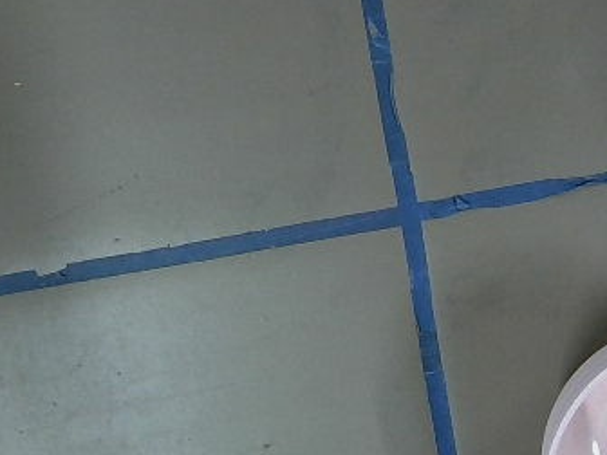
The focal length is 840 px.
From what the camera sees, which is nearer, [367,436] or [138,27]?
[138,27]

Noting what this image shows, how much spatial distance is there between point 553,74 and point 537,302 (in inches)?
4.55

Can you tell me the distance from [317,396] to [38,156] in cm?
18.4

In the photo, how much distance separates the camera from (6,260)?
1.413 ft

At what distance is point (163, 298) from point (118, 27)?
5.30 inches

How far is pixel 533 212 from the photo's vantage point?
0.414 m

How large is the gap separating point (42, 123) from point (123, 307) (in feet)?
0.325

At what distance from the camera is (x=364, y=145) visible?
412 millimetres

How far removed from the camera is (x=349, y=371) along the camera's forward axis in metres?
0.432

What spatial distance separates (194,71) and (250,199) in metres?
0.068

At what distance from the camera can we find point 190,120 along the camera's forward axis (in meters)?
0.414

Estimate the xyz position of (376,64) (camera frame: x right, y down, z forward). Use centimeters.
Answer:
(3.6, -7.9, 40.4)

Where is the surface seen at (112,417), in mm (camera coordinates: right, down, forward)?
(-98, 99, 443)

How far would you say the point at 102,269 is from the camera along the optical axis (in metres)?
0.429

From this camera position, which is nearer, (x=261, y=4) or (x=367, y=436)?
(x=261, y=4)

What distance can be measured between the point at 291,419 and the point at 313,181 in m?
0.126

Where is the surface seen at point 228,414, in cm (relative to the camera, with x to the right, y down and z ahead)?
(-3.9, 9.8, 43.9)

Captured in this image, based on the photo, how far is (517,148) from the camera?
0.408 metres

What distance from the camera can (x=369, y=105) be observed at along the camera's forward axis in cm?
40.8

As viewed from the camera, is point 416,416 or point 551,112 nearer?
point 551,112

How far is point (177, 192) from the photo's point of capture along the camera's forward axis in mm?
420
